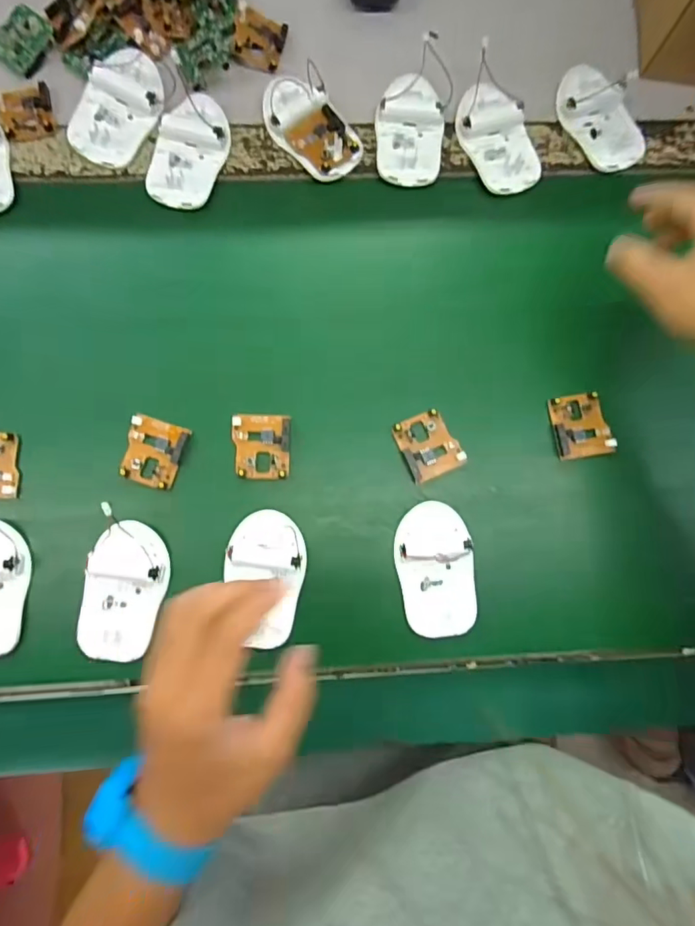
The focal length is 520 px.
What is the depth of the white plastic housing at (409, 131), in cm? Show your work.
Opposite edges: (409, 73), (409, 188)
Actual span ≈ 9.6 cm
Apparent span = 188 − 73 = 115 px
Depth = focal length × actual span / apparent span = 520 × 9.6 / 115 = 43.4 cm
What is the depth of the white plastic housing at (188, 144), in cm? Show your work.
Opposite edges: (207, 94), (176, 210)
Actual span ≈ 9.8 cm
Apparent span = √((207 − 176)² + (210 − 94)²) = 120 px
Depth = focal length × actual span / apparent span = 520 × 9.8 / 120 = 42.5 cm
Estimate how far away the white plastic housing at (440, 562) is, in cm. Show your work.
Opposite edges: (430, 500), (439, 639)
Actual span ≈ 10.4 cm
Apparent span = √((439 − 430)² + (639 − 500)²) = 139 px
Depth = focal length × actual span / apparent span = 520 × 10.4 / 139 = 38.9 cm
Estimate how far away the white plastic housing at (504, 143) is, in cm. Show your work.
Opposite edges: (475, 84), (513, 195)
Actual span ≈ 10.0 cm
Apparent span = √((513 − 475)² + (195 − 84)²) = 117 px
Depth = focal length × actual span / apparent span = 520 × 10.0 / 117 = 44.4 cm
